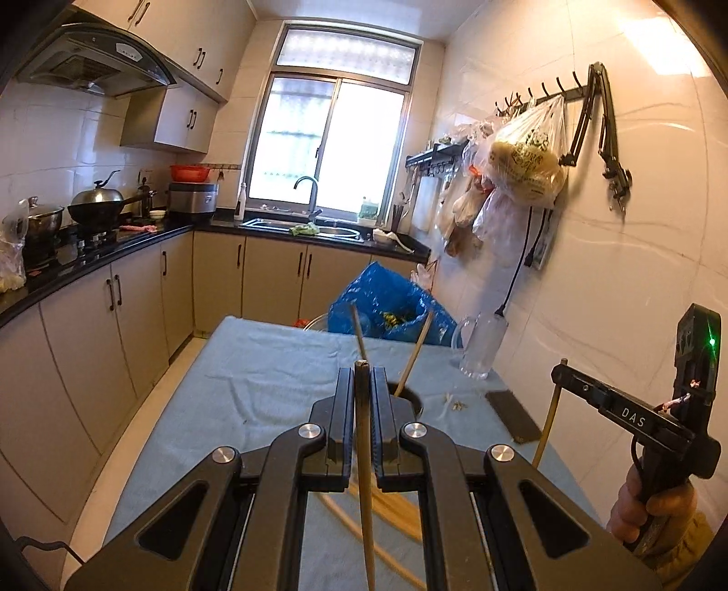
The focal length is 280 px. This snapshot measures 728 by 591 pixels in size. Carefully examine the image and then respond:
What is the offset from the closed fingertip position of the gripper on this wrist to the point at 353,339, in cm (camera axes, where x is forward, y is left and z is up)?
(56.5, 2.3, -5.6)

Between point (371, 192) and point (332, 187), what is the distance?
30.6cm

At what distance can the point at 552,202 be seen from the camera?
0.594m

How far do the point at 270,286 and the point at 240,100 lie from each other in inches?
59.33

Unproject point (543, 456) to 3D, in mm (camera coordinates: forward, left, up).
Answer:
(393, -347, -295)

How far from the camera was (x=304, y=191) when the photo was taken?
2.044 metres

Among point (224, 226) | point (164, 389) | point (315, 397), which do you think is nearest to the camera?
point (315, 397)

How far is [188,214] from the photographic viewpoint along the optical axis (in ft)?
4.457

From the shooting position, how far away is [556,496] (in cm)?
4.2

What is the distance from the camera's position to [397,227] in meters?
2.007

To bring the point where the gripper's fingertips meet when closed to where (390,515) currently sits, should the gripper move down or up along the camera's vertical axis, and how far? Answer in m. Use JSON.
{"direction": "down", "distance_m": 0.231}

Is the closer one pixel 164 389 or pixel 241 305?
pixel 164 389

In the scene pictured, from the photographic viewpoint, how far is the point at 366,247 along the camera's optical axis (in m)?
1.574

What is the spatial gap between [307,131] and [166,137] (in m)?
1.109

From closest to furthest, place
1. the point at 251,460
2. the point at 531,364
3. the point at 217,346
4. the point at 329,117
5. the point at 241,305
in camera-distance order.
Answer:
the point at 251,460 → the point at 217,346 → the point at 531,364 → the point at 241,305 → the point at 329,117

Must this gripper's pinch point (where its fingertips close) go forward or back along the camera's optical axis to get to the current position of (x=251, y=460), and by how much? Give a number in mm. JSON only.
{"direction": "back", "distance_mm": 66}

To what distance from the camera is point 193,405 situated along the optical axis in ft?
1.195

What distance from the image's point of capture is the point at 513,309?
0.802 metres

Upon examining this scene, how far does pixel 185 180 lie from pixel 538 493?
6.979 ft

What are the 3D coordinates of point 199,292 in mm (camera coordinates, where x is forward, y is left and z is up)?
(1573, 1044, 67)

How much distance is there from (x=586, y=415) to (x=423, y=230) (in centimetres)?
146.2

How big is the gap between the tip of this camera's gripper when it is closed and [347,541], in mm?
262

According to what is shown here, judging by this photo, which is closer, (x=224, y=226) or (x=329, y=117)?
(x=224, y=226)

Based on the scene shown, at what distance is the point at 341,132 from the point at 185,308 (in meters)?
1.692

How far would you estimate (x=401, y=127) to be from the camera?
184.0 cm

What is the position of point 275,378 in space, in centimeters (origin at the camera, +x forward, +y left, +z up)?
(49.0, 16.2, -14.1)

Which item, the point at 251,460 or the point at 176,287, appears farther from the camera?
the point at 176,287
